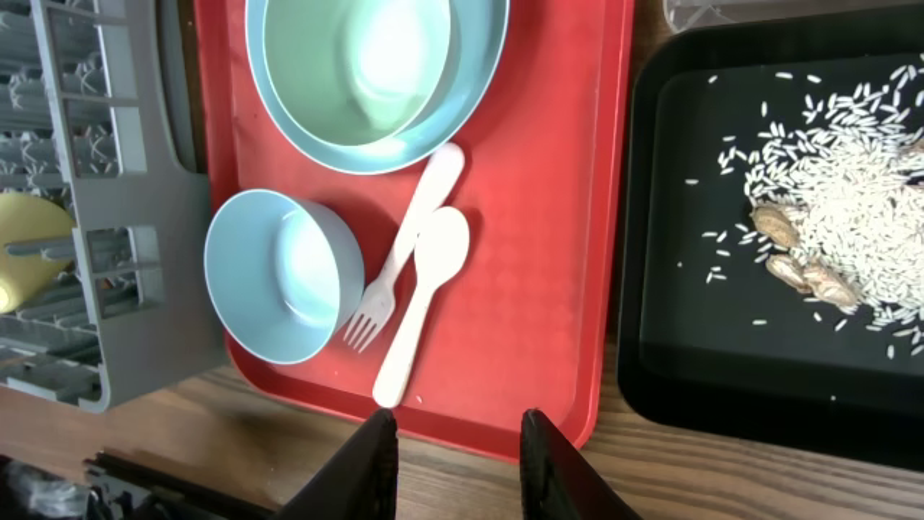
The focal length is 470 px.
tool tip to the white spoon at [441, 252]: 20.7 centimeters
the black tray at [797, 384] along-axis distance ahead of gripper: 12.2 centimeters
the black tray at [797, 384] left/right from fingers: right: 17.6 centimeters
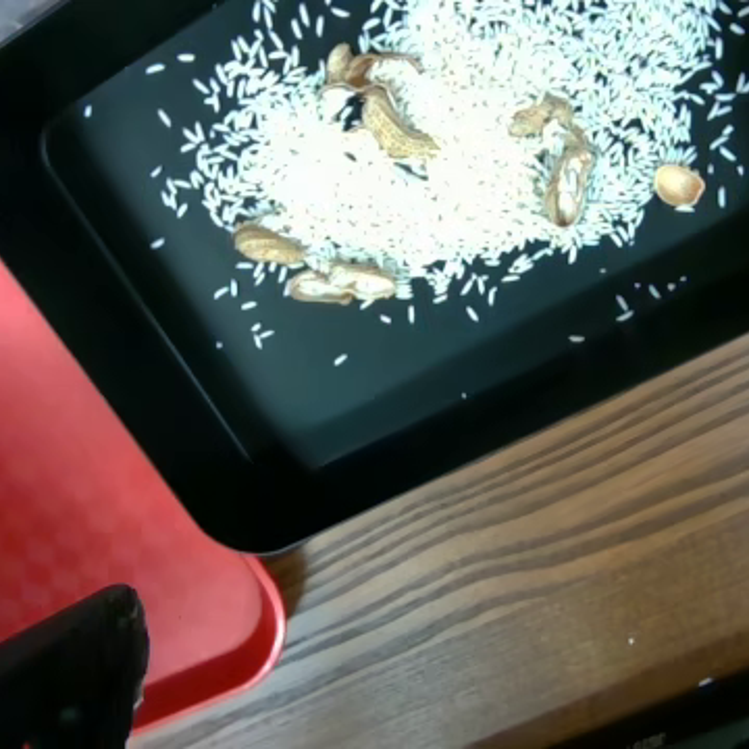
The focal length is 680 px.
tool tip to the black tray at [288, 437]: 20.0 centimeters
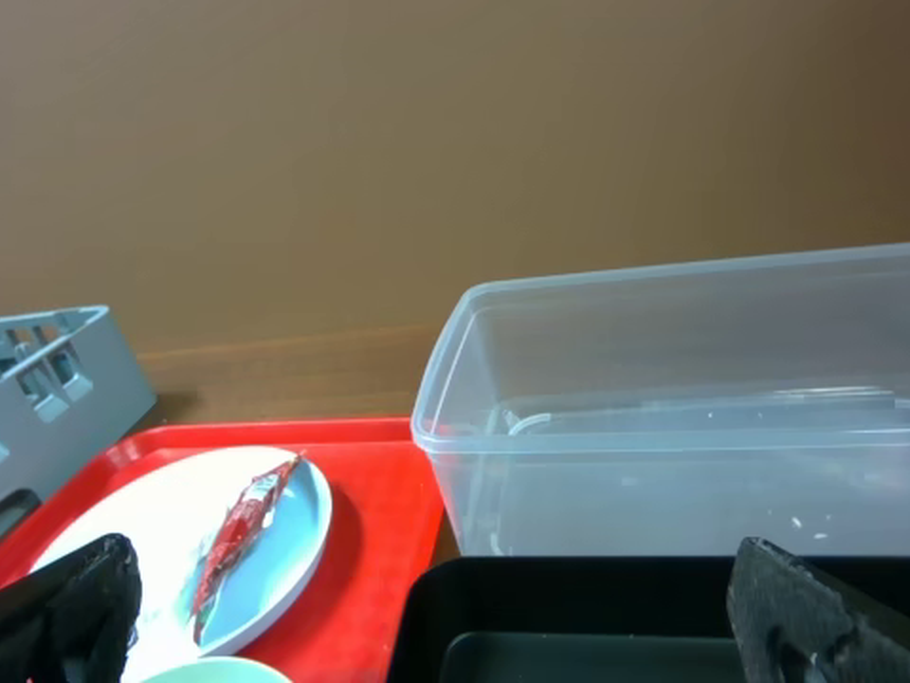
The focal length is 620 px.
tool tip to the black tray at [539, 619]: 22.0 centimeters
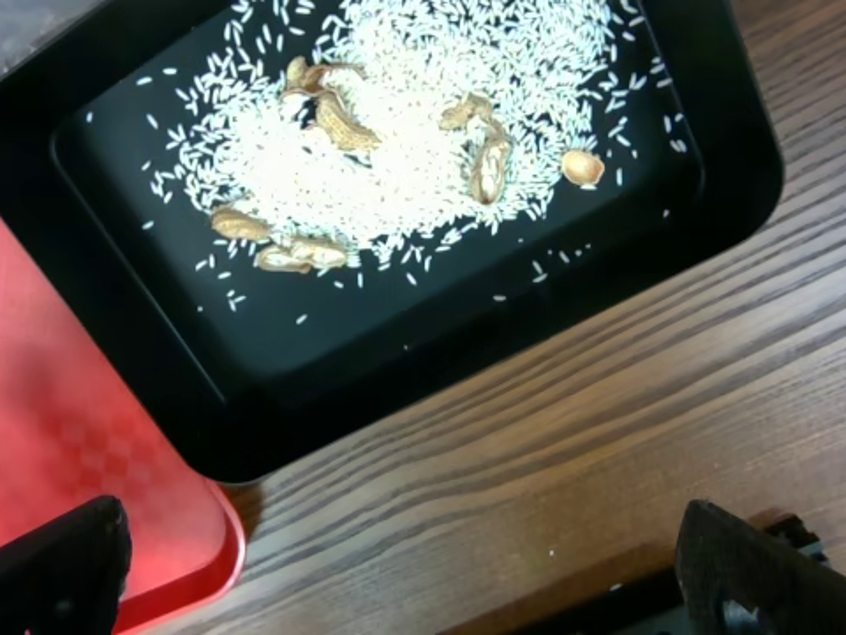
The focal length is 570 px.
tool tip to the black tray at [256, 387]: 20.1 centimeters
